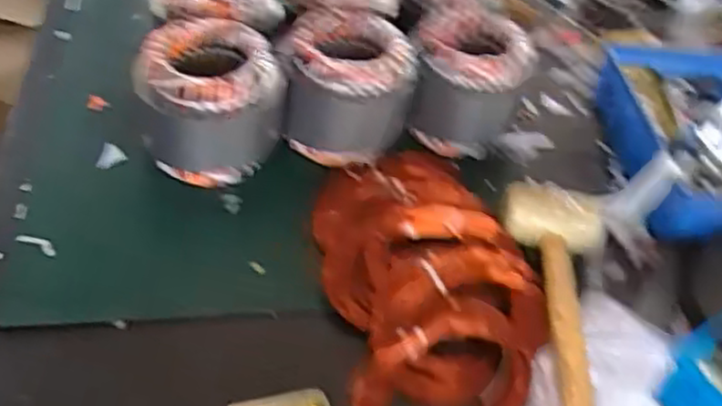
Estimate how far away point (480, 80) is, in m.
0.803
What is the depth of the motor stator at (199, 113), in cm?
79.4
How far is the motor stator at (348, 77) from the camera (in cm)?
82.7
